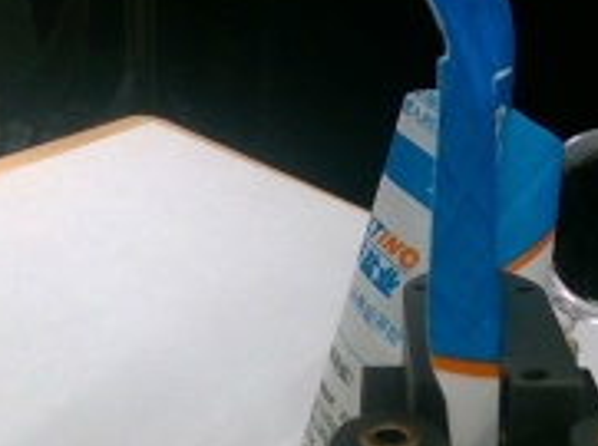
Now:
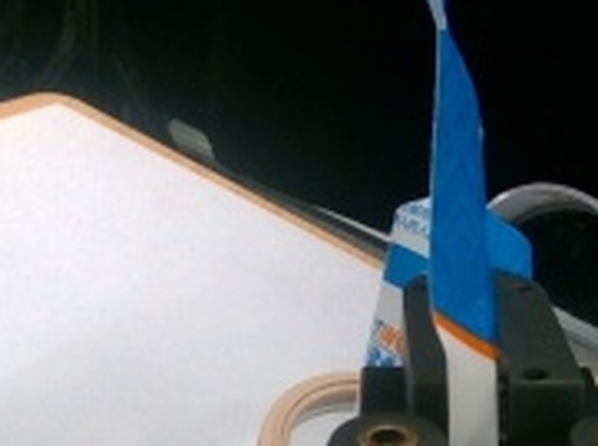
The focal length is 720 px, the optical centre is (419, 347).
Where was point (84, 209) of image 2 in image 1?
[186, 205]
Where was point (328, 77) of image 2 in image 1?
[371, 98]
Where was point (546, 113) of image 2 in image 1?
[582, 118]
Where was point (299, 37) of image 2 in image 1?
[342, 63]
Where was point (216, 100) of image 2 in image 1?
[266, 128]
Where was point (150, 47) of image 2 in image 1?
[203, 83]
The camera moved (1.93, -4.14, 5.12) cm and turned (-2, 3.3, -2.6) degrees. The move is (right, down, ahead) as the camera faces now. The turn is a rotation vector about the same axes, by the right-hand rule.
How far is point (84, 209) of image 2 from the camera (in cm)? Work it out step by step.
In image 1: (186, 205)
Lens distortion: small
Corrected for the turn = (186, 205) rotated by (2, -3.3, 2.6) degrees = (145, 164)
Parallax in x = 145 - 84 = 61 px
Pixels from centre = 145 - 419 = -274 px
Depth = (focal length × move right - pixels from centre × move ahead) / parallax = (720 × 1.93 - (-274) × 5.12) / 61 = (1389.6 - (-1402.88)) / 61 = 2792.48 / 61 = 45.8 cm
